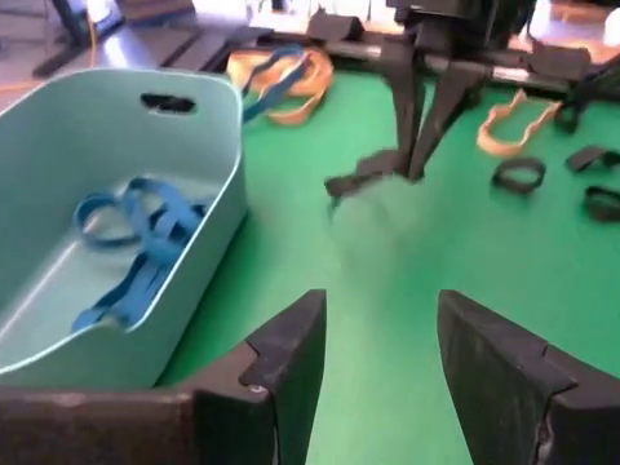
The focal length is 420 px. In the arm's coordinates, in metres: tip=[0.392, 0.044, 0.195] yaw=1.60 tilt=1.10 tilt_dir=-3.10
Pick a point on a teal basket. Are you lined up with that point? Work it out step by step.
Teal basket: at (110, 127)
Spot straight below the gripper: below the image
Offset right in the image ≈ -0.241 m
Offset up in the image ≈ 0.290 m
Image right, in the arm's axes = (cos(yaw), sin(yaw)) = (cos(1.60), sin(1.60)) = (-0.029, 1.000)
Image up, in the arm's axes = (-sin(yaw), cos(yaw)) = (-1.000, -0.029)
Move = offset right × image right + offset up × image up = -0.241 × (-0.029, 1.000) + 0.290 × (-1.000, -0.029) = (-0.283, -0.249) m
Target = tip + move = (0.392, 0.044) + (-0.283, -0.249) = (0.109, -0.205) m
Length of the move = √((-0.283)² + (-0.249)²) = 0.377 m
Lined up (within 0.02 m)? 0.377 ≥ 0.02, so no
